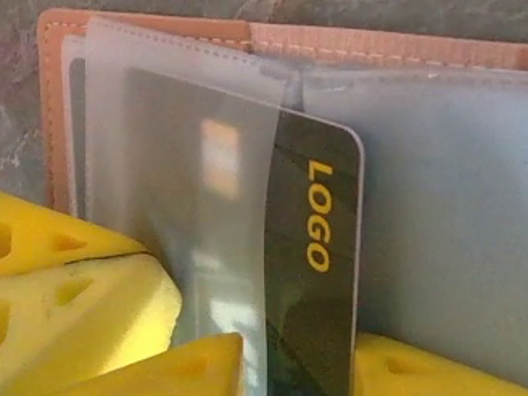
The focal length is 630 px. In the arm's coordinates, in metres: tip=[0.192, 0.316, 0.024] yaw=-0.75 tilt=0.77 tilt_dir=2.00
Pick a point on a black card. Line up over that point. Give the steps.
Black card: at (314, 213)
Going straight down, the gripper lands at: (298, 363)
Offset right in the image ≈ 0.003 m
Offset up in the image ≈ 0.025 m
Image right, in the arm's axes = (cos(yaw), sin(yaw)) = (cos(-0.75), sin(-0.75)) = (0.732, -0.682)
Image up, in the arm's axes = (-sin(yaw), cos(yaw)) = (0.682, 0.732)
Move = offset right * image right + offset up * image up = 0.003 * (0.732, -0.682) + 0.025 * (0.682, 0.732) = (0.019, 0.016) m
Target = tip + move = (0.192, 0.316) + (0.019, 0.016) = (0.211, 0.332) m
Length of the move = sqrt(0.019^2 + 0.016^2) = 0.025 m
Lined up before moving (within 0.02 m)? 0.025 >= 0.02, so no
